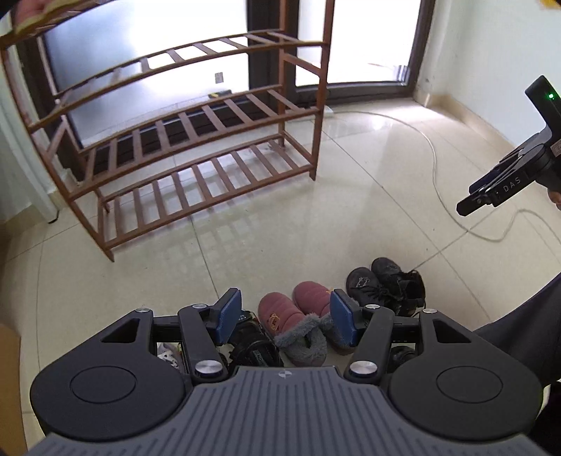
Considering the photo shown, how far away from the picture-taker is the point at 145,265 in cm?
63.1

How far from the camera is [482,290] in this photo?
1.980 feet

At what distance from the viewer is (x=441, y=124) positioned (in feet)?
3.940

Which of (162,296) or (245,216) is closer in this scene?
(162,296)

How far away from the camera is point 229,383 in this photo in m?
0.055

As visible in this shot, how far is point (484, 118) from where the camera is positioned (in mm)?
1129

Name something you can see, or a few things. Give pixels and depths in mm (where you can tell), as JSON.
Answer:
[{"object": "red slippers", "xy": [298, 323], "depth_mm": 457}, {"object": "wooden rack", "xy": [196, 147]}]

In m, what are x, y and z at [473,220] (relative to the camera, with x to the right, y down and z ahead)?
(0.659, -0.037, 0.772)

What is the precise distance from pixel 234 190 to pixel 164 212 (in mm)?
211

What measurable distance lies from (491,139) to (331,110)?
98.5 centimetres

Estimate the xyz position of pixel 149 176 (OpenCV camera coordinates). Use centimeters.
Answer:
(-50.1, -19.6, 85.0)

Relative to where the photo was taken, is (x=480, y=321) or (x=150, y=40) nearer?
(x=480, y=321)

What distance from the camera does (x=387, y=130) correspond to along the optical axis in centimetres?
109.0

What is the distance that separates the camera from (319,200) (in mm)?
790

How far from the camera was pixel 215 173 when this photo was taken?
0.837 meters

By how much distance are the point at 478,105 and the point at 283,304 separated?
1.561 metres

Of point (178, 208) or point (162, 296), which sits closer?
point (162, 296)

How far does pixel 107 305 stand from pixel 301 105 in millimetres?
1097
